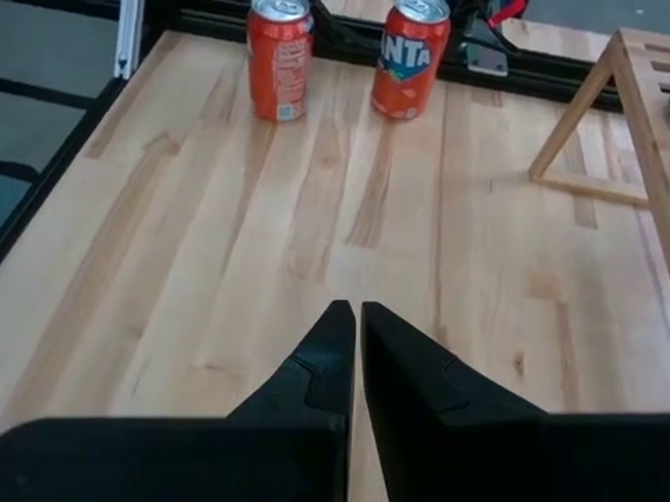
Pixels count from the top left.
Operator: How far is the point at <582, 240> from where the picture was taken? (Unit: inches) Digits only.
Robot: 18.0
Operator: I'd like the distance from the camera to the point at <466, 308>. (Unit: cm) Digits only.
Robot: 40.2
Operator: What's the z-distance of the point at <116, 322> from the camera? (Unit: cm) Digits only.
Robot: 36.1
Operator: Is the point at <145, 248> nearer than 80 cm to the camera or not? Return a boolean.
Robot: True
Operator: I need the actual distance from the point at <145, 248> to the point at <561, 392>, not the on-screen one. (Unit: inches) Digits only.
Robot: 14.6
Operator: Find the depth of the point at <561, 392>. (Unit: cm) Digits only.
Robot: 36.9
